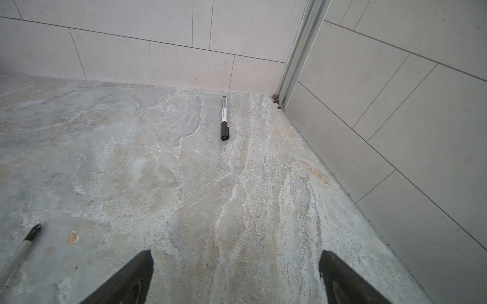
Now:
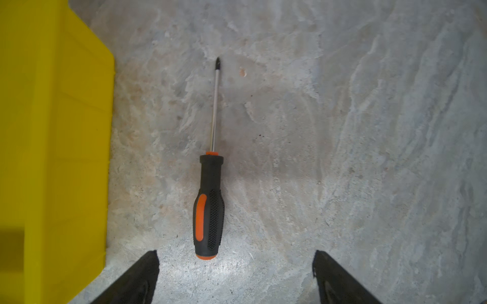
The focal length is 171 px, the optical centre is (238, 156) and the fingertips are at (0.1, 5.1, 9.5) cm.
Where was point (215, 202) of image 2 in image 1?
out of view
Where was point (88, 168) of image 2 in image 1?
out of view
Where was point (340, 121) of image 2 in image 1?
[208, 280]
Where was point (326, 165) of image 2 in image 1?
out of view
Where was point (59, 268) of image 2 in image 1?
out of view
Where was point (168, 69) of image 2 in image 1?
out of view
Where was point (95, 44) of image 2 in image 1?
out of view
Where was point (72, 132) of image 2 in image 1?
out of view
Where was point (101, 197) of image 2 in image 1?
out of view
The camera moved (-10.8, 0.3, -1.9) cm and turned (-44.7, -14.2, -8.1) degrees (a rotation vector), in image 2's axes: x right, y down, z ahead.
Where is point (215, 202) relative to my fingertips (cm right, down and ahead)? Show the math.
Same point in image 1: out of view, so can't triangulate
Estimated depth: about 16.4 cm
Right of the camera: about -2.2 cm
Down from the camera: about 4.1 cm
From the fingertips = (right, down, depth) - fingertips = (-2.2, 4.1, 16.4) - (0.1, 5.1, 9.5) = (-2.3, -1.0, 6.9) cm
Would the fingertips close on that exact spot? no
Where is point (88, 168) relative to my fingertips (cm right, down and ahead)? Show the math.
Same point in image 1: out of view, so can't triangulate
Estimated depth: about 15.1 cm
Right of the camera = (x - centre x) * depth / focal length = (88 - 238) * 15.1 / 171 = -13.2 cm
Down from the camera = (y - centre y) * depth / focal length = (168 - 156) * 15.1 / 171 = 1.1 cm
From the fingertips = (right, down, depth) - fingertips = (-13.2, 1.1, 15.1) - (0.1, 5.1, 9.5) = (-13.3, -4.0, 5.6) cm
Would the fingertips close on that exact spot? no
